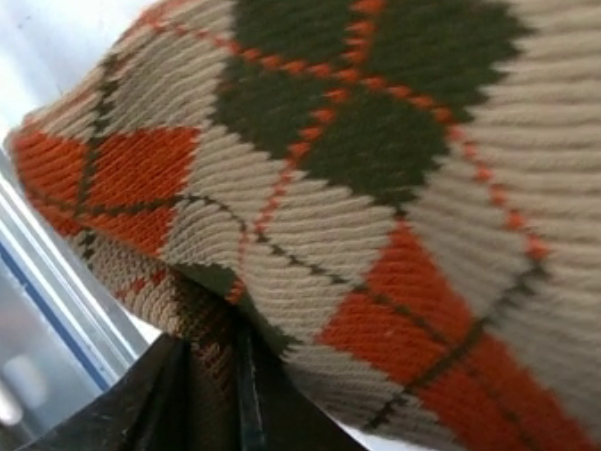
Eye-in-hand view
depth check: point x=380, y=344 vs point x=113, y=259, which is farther Probably point x=113, y=259.
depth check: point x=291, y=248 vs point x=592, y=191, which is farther Probably point x=291, y=248.
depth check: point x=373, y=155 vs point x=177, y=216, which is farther Probably point x=177, y=216.
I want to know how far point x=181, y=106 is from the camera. The depth is 0.103m.
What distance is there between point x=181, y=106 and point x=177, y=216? 0.021m or so.
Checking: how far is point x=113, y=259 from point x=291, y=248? They're about 0.045m apart.
